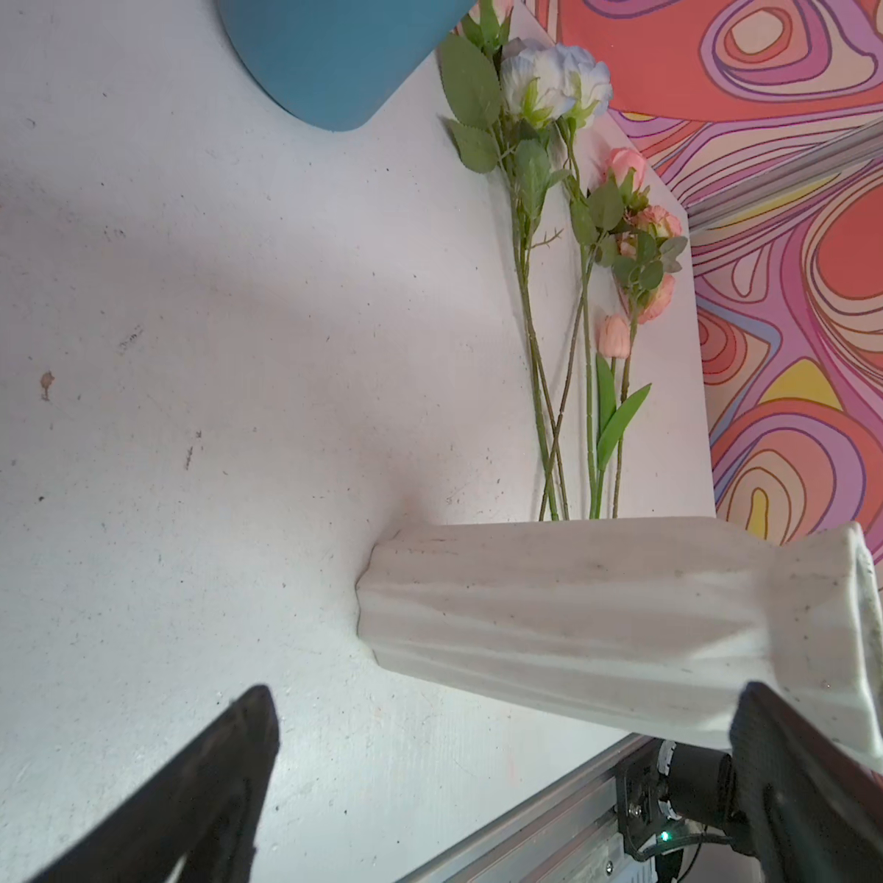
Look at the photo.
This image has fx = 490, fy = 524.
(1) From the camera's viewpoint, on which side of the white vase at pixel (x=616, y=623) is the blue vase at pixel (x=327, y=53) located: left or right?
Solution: left
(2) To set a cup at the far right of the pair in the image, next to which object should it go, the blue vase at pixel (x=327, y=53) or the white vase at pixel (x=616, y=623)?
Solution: the white vase
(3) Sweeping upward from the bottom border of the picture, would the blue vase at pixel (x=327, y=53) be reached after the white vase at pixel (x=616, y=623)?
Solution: yes
